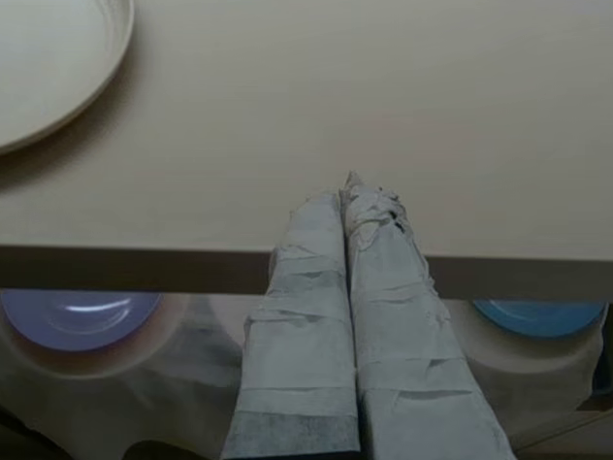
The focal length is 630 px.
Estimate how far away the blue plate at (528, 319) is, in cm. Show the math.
Physical span ≈ 12.5 cm
Edges: (487, 318), (593, 321)
Span in the image = √((593 − 487)² + (321 − 318)²) = 106 px
Depth = focal length × physical span ÷ span in the image = 630 × 12.5 ÷ 106 = 74.3 cm
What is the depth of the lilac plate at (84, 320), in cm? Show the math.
Physical span ≈ 15.4 cm
Edges: (9, 319), (144, 322)
Span in the image = √((144 − 9)² + (322 − 319)²) = 135 px
Depth = focal length × physical span ÷ span in the image = 630 × 15.4 ÷ 135 = 71.9 cm
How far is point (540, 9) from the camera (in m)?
0.432
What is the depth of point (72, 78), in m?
0.384
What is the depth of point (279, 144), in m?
0.371
